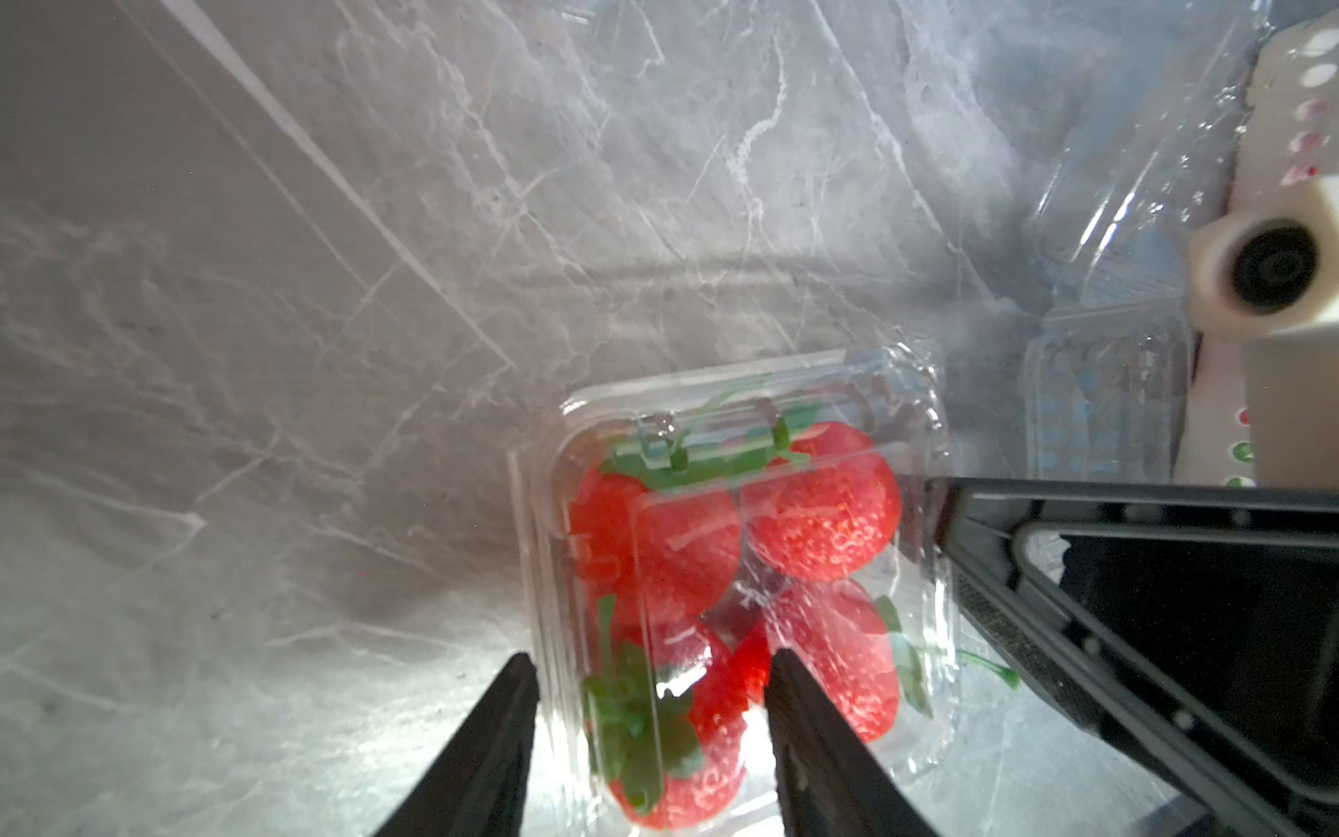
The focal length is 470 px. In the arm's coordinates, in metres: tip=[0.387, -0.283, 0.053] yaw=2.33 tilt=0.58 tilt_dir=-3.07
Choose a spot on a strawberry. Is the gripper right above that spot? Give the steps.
Strawberry: pixel (820, 515)
Spot straight below the gripper: (658, 676)
Gap right in the image ≈ 0.038 m
Gap up in the image ≈ 0.029 m
Image right, in the arm's axes = (cos(yaw), sin(yaw)) = (cos(2.33), sin(2.33)) = (-0.688, 0.725)
Image up, in the arm's axes = (-sin(yaw), cos(yaw)) = (-0.725, -0.688)
Move = gap right × image right + gap up × image up = 0.038 × (-0.688, 0.725) + 0.029 × (-0.725, -0.688) = (-0.047, 0.008) m
New position = tip + move = (0.387, -0.283) + (-0.047, 0.008) = (0.340, -0.275) m
Distance to move = √((-0.047)² + 0.008²) = 0.048 m
Lined up (within 0.02 m)? 0.048 ≥ 0.02, so no
